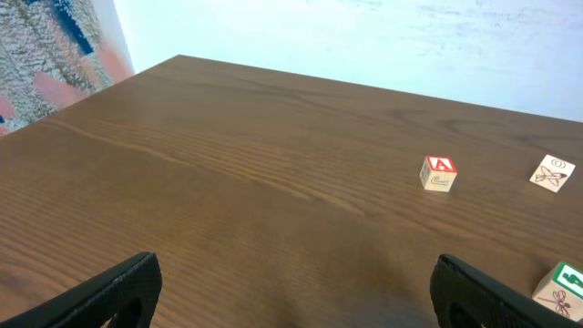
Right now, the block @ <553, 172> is four hundred six millimetres from the gripper tips.
